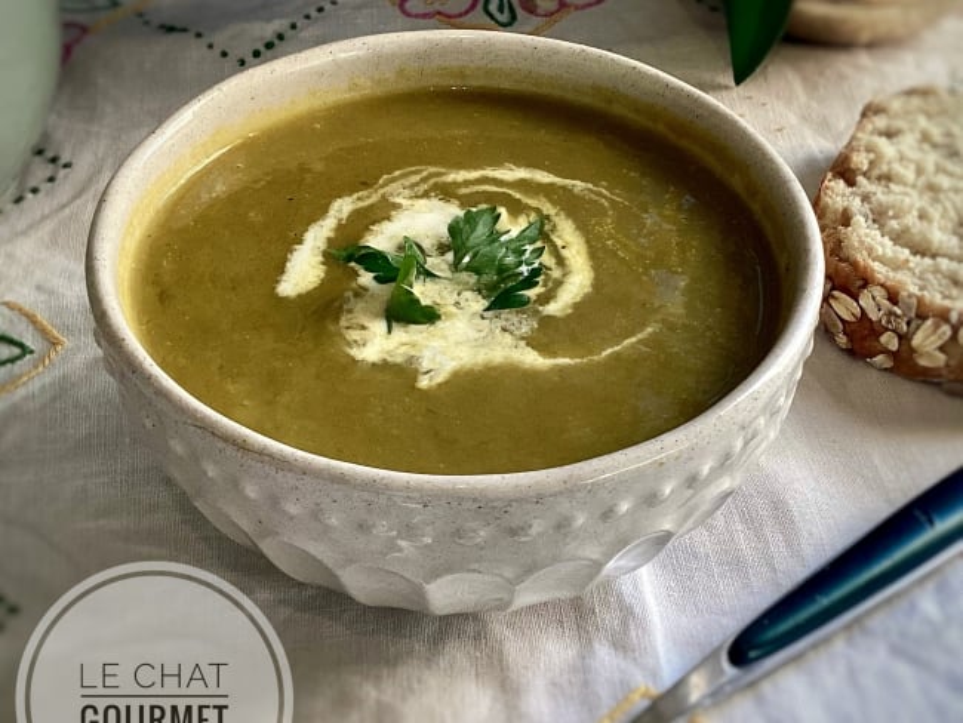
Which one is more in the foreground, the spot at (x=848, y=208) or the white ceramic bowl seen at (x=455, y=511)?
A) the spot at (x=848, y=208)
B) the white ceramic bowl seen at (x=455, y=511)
B
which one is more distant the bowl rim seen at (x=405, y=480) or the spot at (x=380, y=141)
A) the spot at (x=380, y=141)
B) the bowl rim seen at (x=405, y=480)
A
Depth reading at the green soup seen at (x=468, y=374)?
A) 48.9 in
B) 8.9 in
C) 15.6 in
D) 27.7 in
C
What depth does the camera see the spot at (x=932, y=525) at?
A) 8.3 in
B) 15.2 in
B
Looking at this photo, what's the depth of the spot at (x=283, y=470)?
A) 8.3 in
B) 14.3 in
B
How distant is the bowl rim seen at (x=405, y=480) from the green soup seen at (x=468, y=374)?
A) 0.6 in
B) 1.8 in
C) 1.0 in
B
